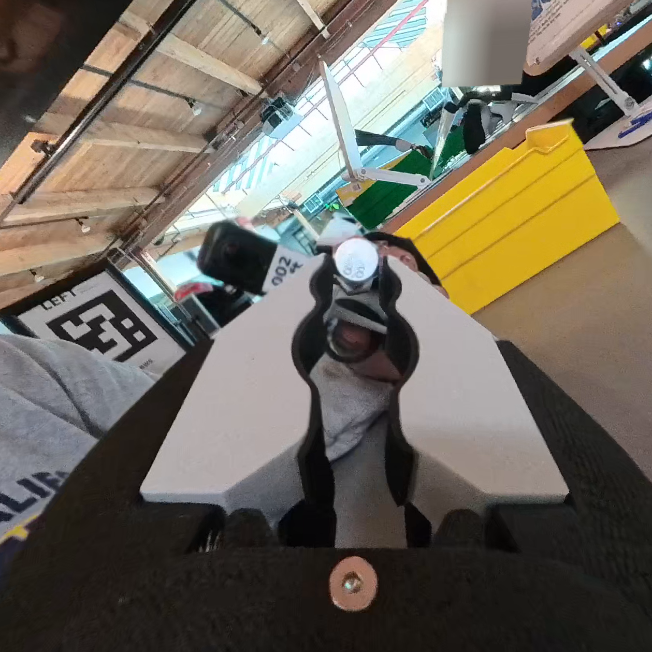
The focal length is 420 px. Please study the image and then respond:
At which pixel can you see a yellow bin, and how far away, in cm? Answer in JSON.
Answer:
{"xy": [506, 212], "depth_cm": 35.8}

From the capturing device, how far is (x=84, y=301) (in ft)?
3.053

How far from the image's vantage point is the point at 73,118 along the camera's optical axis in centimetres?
417.0

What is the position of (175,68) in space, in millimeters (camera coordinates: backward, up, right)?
(-4526, 2890, -1646)

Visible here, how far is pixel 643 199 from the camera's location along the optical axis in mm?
354

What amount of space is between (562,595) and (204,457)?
54 millimetres

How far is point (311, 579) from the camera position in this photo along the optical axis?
0.176 ft

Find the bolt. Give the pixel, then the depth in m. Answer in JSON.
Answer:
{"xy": [356, 261], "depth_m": 0.134}

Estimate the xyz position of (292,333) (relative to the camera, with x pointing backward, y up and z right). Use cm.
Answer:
(-9.8, -0.1, -0.7)

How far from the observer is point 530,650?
4.6 centimetres

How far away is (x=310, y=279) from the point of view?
0.117m

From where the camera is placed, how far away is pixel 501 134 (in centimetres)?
70.6

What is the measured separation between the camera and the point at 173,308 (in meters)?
2.702
